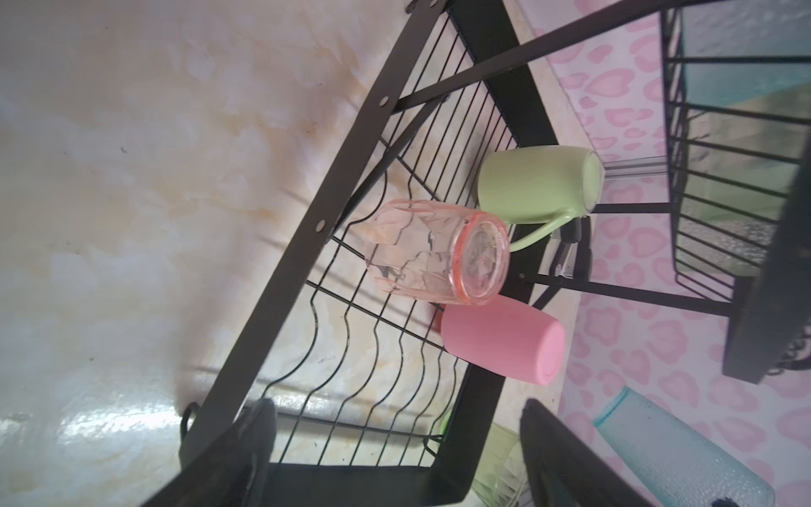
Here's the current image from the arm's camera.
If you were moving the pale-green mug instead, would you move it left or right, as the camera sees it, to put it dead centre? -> left
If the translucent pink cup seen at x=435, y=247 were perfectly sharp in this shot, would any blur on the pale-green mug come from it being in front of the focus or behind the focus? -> behind the focus
